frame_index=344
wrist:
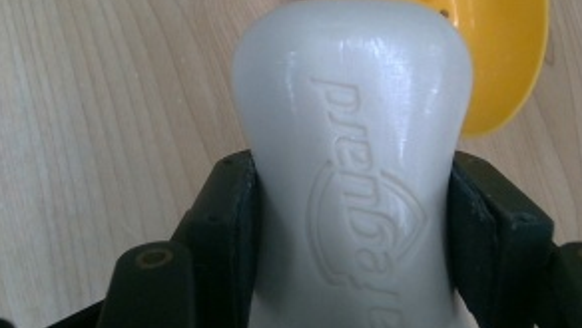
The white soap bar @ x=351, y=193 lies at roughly 8.1 centimetres from the camera.
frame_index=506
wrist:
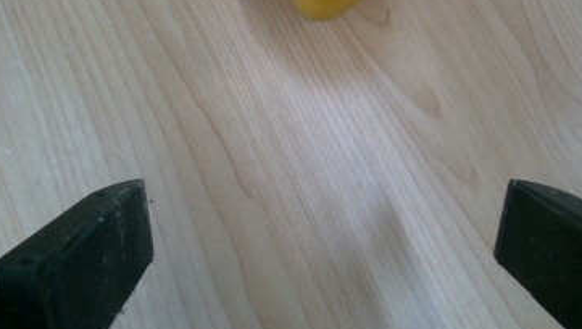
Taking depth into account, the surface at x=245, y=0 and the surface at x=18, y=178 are 13.7 centimetres apart.
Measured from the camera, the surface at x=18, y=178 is 16.4 centimetres away.
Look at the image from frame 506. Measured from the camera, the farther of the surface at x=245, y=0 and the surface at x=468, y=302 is the surface at x=245, y=0.
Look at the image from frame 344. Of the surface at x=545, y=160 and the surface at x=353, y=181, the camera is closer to the surface at x=353, y=181.
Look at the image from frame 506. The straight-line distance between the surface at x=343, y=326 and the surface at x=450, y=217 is 6.7 centimetres.
